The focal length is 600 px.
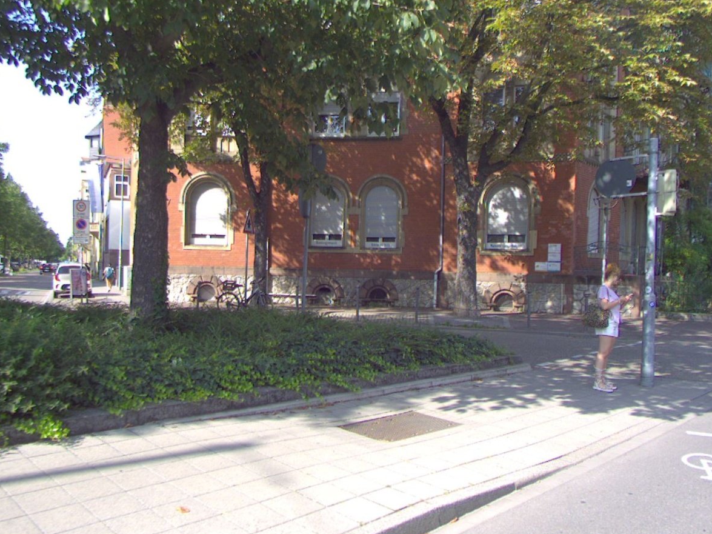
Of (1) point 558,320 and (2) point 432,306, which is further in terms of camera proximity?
(2) point 432,306

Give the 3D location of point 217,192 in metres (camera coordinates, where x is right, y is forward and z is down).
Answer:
(-5.24, 22.38, -2.71)

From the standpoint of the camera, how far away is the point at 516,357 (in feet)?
32.7

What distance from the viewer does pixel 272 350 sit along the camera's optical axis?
279 inches

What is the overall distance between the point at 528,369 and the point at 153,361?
21.0 feet

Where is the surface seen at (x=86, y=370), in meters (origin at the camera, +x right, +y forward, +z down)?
(-2.25, 4.81, 0.83)

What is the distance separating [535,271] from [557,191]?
2848mm

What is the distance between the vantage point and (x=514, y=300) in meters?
21.9

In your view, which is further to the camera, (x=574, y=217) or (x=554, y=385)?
(x=574, y=217)

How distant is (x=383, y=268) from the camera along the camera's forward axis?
22448 millimetres

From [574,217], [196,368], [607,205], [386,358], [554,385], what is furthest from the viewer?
[607,205]

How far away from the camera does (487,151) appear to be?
1857cm

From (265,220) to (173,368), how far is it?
13695 millimetres

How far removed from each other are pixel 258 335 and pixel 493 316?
12.2m

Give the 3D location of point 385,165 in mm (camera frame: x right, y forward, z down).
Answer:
(1046, 22497, -3610)

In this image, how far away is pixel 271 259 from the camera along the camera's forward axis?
886 inches

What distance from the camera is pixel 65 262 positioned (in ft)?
82.4

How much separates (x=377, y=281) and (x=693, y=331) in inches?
389

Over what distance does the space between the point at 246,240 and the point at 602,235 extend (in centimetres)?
1328

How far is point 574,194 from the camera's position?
2131cm

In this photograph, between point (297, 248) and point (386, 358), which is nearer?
point (386, 358)

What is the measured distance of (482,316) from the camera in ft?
60.8

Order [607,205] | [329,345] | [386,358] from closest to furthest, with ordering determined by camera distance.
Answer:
[329,345] → [386,358] → [607,205]
